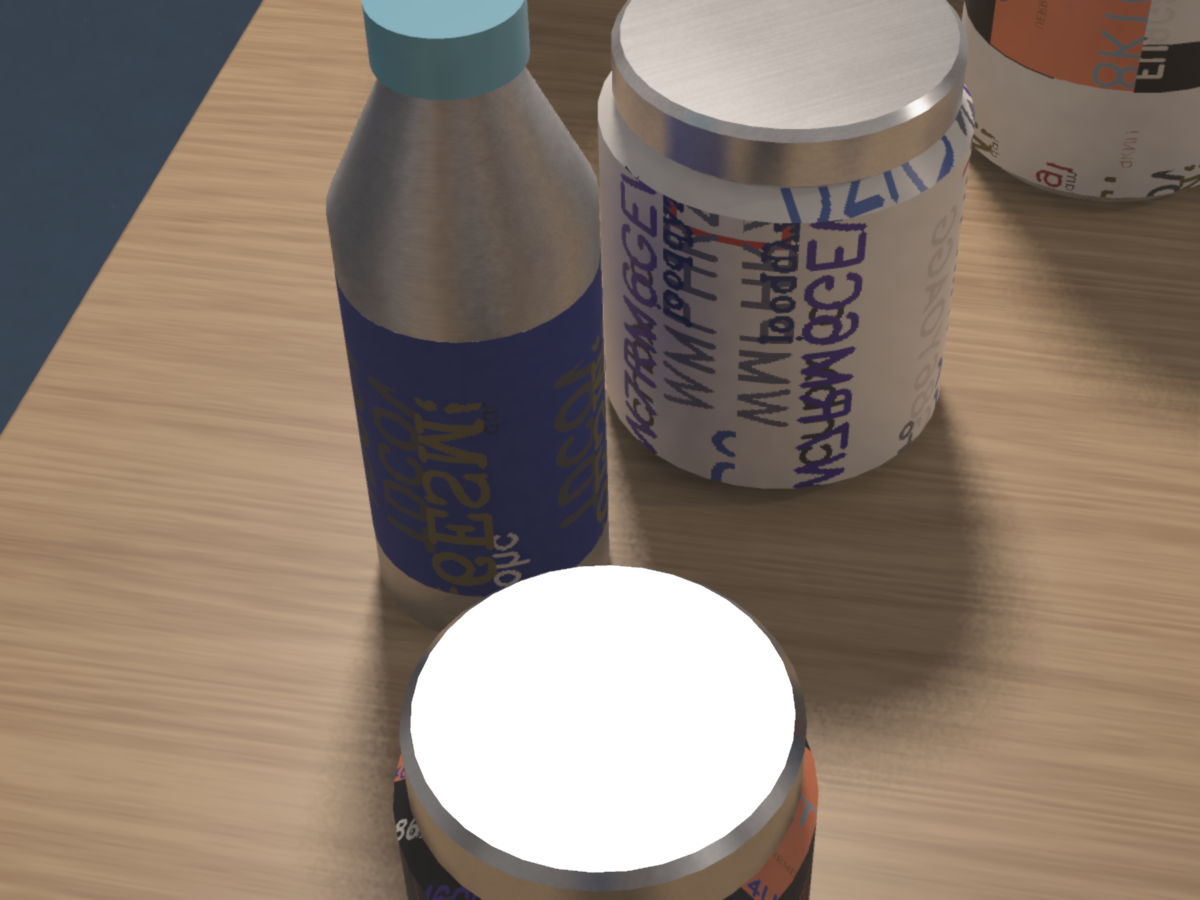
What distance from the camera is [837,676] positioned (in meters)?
0.432

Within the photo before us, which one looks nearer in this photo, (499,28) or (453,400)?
(499,28)

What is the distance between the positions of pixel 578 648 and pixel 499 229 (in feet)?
0.304

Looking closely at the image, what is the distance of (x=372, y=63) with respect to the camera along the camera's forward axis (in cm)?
35.9

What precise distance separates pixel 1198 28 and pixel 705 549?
0.626 feet

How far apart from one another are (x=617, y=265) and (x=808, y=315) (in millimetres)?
48

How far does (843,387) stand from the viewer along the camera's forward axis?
0.445 meters

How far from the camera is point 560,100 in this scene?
1.945 feet

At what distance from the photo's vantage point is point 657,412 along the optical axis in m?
0.464

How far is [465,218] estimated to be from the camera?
365 millimetres

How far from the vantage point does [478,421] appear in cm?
39.4

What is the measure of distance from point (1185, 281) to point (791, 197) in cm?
16.5

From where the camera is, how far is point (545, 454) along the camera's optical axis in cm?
40.6

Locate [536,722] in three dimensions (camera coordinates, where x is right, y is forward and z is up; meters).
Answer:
(-0.010, 0.301, -0.042)

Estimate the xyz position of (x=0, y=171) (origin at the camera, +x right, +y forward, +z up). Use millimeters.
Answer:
(-611, 1995, 284)

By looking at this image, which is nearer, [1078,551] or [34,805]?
[34,805]

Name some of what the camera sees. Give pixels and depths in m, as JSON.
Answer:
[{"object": "jar", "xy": [781, 229], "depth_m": 0.411}]

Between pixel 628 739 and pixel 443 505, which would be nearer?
pixel 628 739
